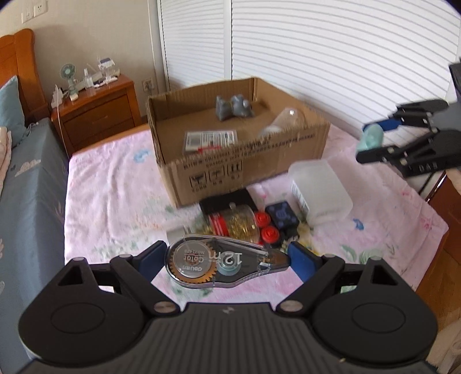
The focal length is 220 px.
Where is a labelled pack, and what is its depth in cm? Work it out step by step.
Pixel: (210, 139)
Opposite edges: (184, 142), (237, 139)
Apparent size = √((237 − 184)² + (142 − 139)²) = 53 px
Real size ≈ 8.5 cm
Depth = focal length × real size ÷ apparent size = 220 × 8.5 ÷ 53 = 35.3 cm
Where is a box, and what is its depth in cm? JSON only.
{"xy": [238, 166], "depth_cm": 27.0}
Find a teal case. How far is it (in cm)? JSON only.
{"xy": [371, 139], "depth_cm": 20.5}
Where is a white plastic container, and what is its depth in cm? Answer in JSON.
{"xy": [320, 191], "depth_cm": 25.2}
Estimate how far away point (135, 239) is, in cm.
25.0
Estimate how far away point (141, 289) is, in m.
0.070
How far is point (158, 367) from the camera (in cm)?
3.5
